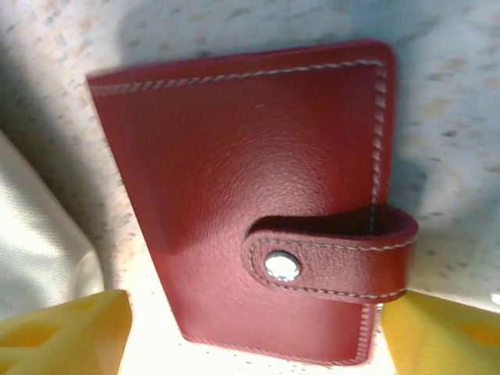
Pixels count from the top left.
Query: How wide is the red wallet seen at [250, 180] where the fingers would close on it? [mm] Digits only.
Result: 71
